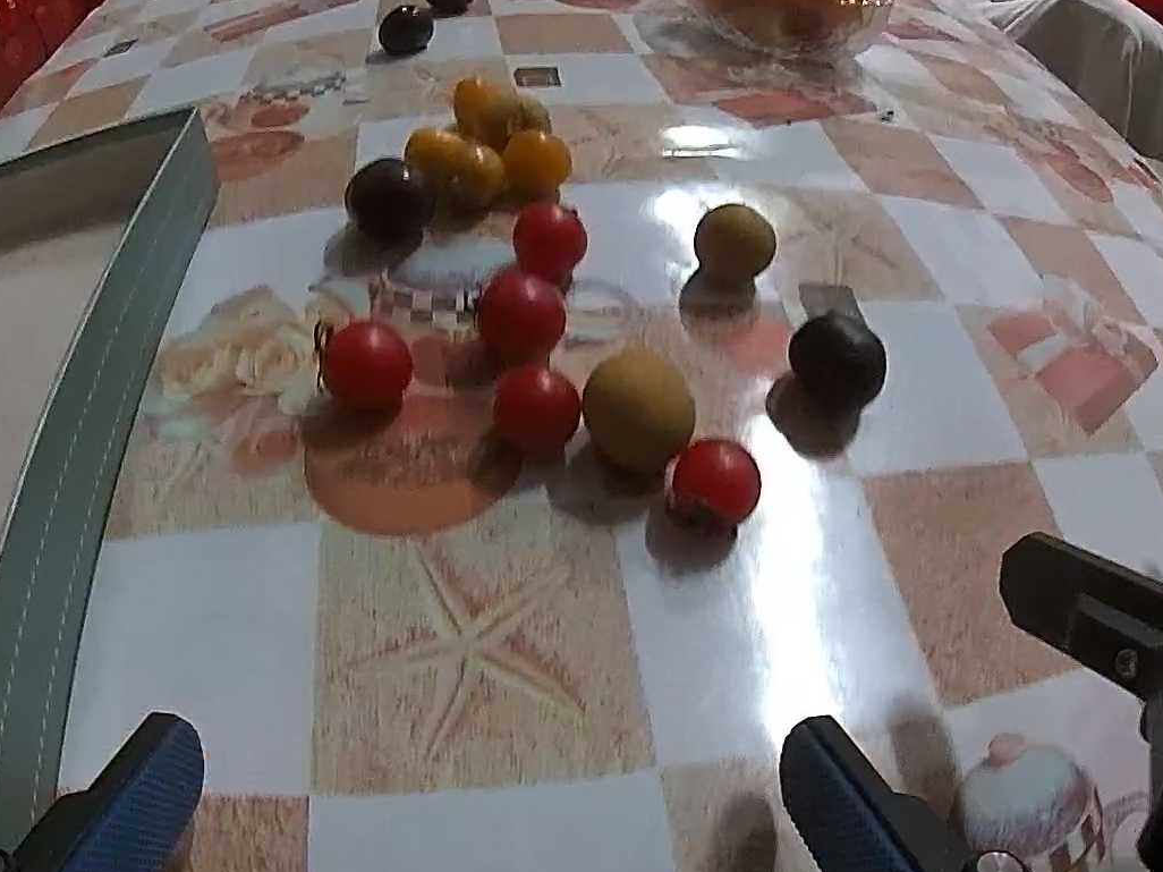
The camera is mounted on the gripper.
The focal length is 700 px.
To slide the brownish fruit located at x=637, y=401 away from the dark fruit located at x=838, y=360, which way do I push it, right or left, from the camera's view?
Left.

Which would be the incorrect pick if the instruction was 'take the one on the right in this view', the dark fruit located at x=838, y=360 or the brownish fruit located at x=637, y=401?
The brownish fruit.

